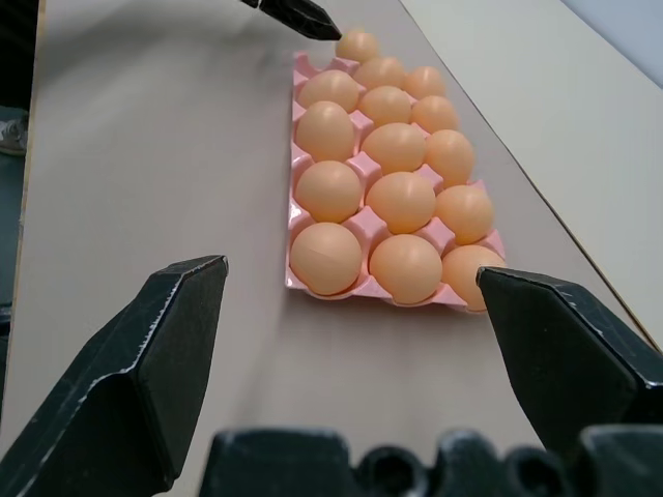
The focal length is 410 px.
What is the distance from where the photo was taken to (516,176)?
0.36m

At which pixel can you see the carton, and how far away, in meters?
(292, 223), 0.229 meters

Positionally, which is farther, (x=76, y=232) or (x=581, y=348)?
(x=76, y=232)

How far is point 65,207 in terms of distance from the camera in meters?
0.23

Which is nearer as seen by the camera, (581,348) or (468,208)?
(581,348)

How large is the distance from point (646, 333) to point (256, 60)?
380 millimetres

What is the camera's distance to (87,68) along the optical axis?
0.31 m

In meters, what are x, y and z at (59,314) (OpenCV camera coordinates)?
(-0.132, 0.034, 0.200)

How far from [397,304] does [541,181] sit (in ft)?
0.73

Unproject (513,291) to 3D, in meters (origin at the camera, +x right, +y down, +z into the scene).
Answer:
(0.039, 0.010, 0.087)

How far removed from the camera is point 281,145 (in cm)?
31.4

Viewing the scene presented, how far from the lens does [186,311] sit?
0.242 feet

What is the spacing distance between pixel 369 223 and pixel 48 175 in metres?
0.20

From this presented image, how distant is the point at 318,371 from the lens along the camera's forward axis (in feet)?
0.70

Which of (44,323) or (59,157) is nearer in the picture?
(44,323)

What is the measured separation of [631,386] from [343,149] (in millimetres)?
229

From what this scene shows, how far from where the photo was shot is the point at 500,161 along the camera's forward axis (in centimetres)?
36.9

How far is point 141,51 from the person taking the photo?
338 millimetres
